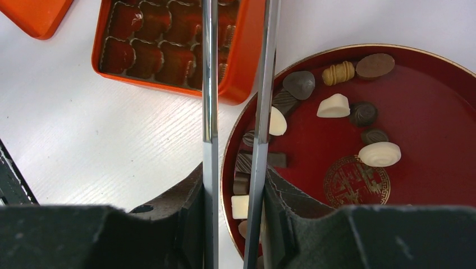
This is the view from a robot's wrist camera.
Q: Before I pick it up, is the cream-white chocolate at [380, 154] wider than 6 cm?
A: no
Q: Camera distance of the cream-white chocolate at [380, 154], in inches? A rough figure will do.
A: 10 in
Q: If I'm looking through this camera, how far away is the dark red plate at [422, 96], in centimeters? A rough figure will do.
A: 26 cm
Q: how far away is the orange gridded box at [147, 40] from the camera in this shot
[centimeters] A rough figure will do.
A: 28 cm
